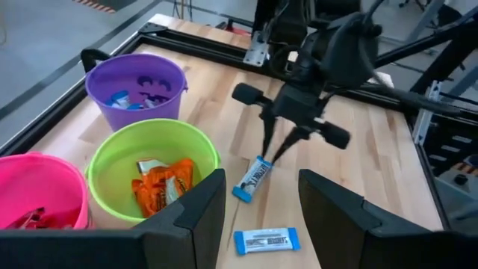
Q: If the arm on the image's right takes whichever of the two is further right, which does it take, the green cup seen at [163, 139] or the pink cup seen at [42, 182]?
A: the green cup
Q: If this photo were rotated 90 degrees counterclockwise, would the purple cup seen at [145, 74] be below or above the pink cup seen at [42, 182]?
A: above
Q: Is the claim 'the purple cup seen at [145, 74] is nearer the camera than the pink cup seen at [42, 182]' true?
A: no
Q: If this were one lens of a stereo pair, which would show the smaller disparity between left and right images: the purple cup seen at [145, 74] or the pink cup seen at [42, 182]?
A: the purple cup
